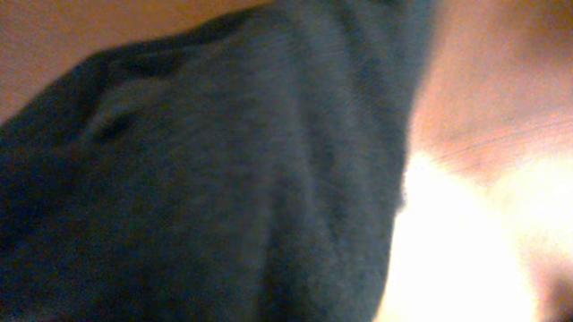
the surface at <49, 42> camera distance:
12.8 centimeters.
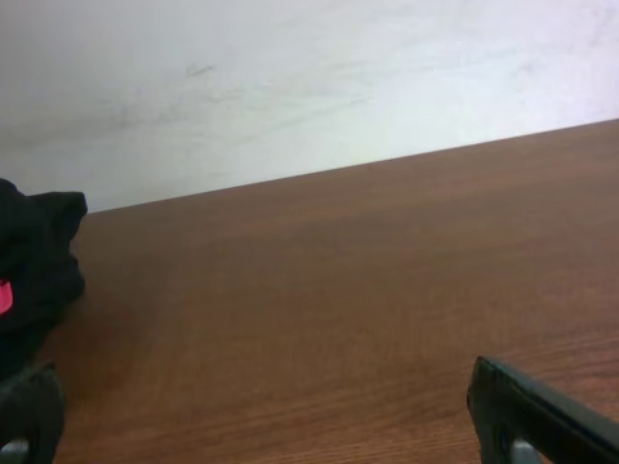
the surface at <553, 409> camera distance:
7.3 centimeters.
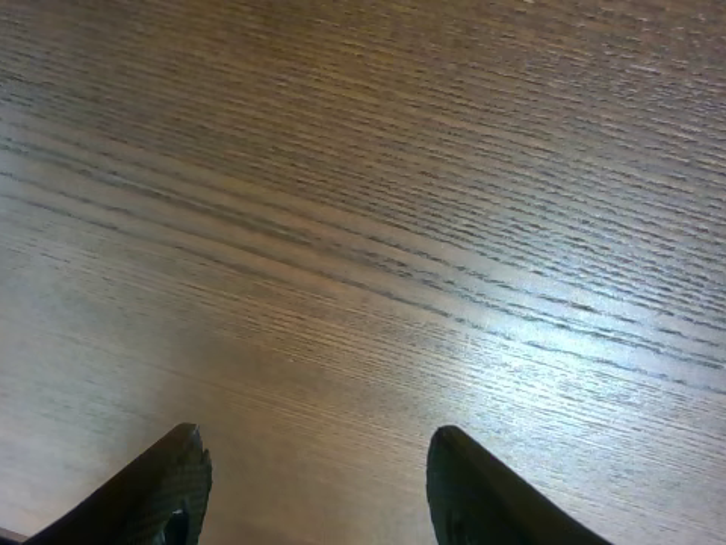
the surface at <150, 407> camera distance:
23.5 centimeters.
